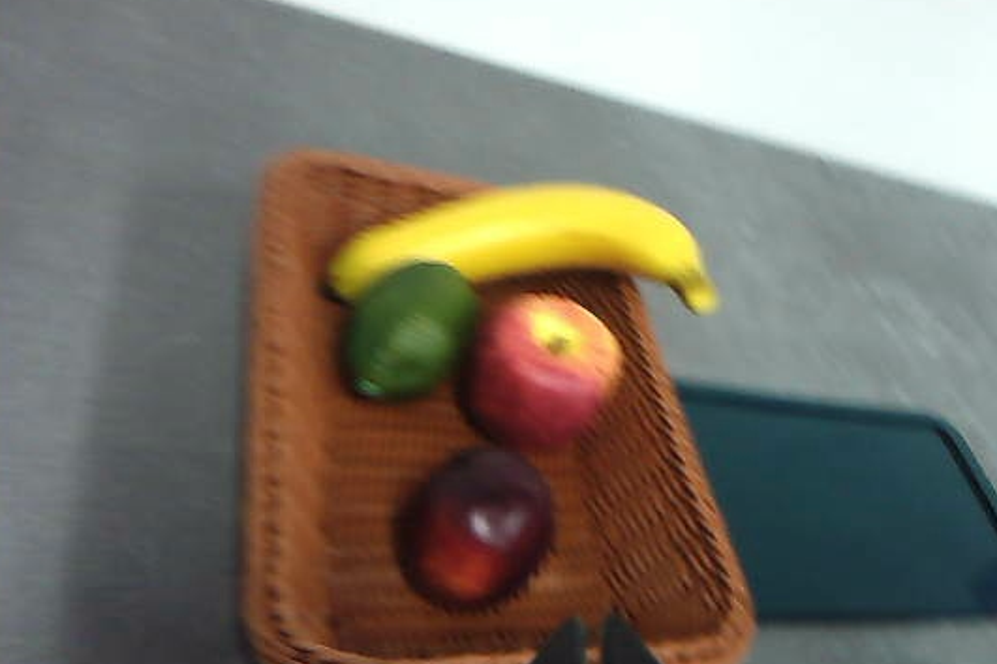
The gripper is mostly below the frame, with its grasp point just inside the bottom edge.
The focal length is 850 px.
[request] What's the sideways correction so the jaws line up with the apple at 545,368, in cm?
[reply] 2.3 cm to the left
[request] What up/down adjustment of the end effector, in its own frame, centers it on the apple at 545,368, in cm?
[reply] 3.3 cm down
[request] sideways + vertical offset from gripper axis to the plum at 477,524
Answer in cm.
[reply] 4.6 cm to the left, 7.4 cm down
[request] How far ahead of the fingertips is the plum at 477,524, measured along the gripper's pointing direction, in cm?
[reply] about 18.8 cm
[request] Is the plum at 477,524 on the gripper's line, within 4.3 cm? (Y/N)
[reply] N
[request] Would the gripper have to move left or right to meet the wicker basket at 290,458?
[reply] left
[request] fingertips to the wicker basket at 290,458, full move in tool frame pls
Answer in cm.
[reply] 11.5 cm to the left, 4.8 cm down, 19.1 cm forward
